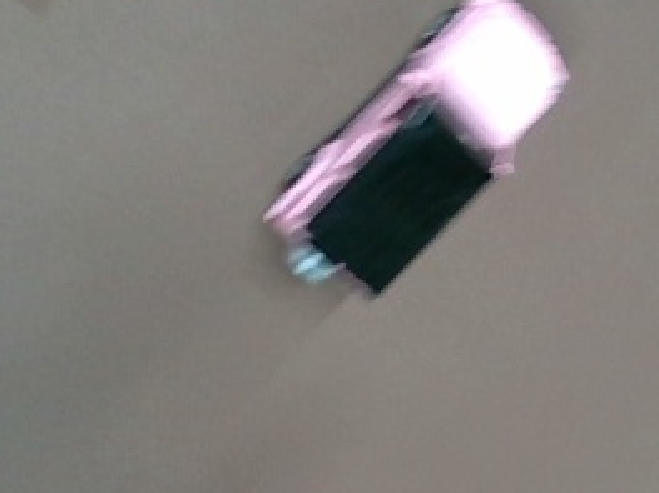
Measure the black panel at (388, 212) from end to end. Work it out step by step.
True size ≈ 6.4 cm
Edges: (339, 264), (458, 139)
Size in the image = √((458 - 339)² + (264 - 139)²) = 173 px
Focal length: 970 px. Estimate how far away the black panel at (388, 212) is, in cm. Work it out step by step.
Depth = focal length × true size / size in the image = 970 × 6.4 / 173 = 35.9 cm
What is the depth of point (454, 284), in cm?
43.2
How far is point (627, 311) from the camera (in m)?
0.456
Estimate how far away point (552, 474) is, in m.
0.479
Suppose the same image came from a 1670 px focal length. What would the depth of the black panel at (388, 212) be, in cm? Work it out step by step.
Depth = focal length × true size / size in the image = 1670 × 6.4 / 173 = 61.8 cm
